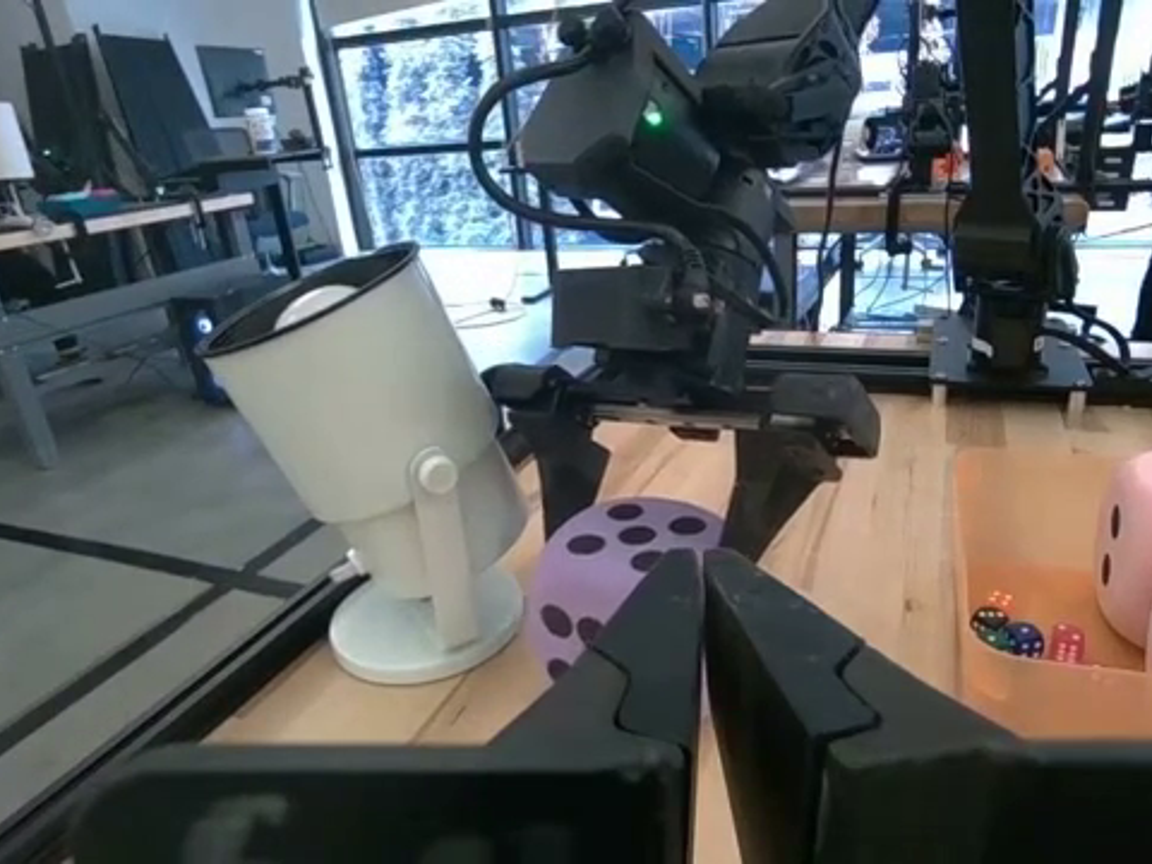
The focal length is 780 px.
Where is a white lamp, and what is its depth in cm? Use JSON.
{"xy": [339, 363], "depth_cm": 32.3}
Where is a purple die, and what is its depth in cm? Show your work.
Position in the image: (613, 541)
Edges: (527, 628), (681, 502)
Apparent span = √((681 - 527)² + (628 - 502)²) = 199 px
True span ≈ 8.6 cm
Distance from the camera = focal length · true span / apparent span = 780 · 8.6 / 199 = 33.7 cm
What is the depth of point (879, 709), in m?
0.063
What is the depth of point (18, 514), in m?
2.540
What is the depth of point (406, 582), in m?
0.380
